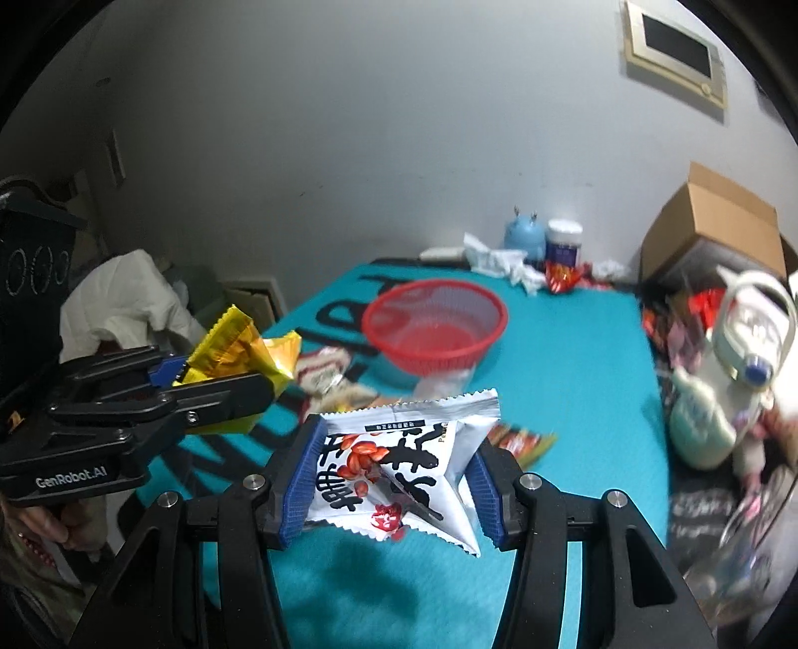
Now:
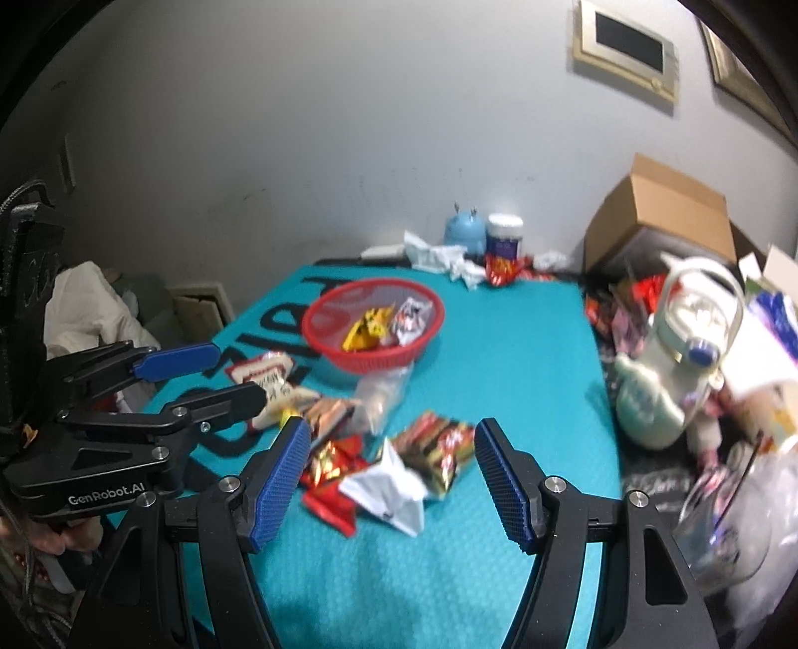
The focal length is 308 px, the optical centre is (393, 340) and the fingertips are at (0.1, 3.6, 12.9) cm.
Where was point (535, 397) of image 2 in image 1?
[592, 408]
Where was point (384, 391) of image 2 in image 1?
[442, 393]
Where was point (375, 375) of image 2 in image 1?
[435, 376]
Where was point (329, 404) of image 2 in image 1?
[386, 402]
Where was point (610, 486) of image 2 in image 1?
[659, 503]
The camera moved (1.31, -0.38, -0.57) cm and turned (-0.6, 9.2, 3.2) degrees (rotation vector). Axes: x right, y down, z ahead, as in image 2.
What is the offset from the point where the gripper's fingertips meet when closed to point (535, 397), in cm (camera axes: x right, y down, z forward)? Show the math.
Match in image 1: (592, 408)
Lens distortion: too large to triangulate
Depth by eye ≈ 30.9 cm
Right of the camera ≈ 15.6 cm
Down from the camera ≈ 6.2 cm
Offset = (right, down, depth) − fingertips = (15.6, 6.2, 30.9) − (0.1, 3.6, 12.9) = (15.5, 2.6, 18.0) cm
Between the fingers? no
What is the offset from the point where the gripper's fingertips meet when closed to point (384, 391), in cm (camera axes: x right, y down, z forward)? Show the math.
Match in image 1: (442, 393)
Lens distortion: too large to triangulate
Depth by eye ≈ 30.1 cm
Right of the camera = (x − centre x) × depth ÷ focal length = (384 − 393) × 30.1 ÷ 308 = -0.9 cm
Down from the camera = (y − centre y) × depth ÷ focal length = (391 − 340) × 30.1 ÷ 308 = 5.0 cm
Offset = (right, down, depth) − fingertips = (-0.9, 5.0, 30.1) − (0.1, 3.6, 12.9) = (-1.0, 1.4, 17.2) cm
Between the fingers? no
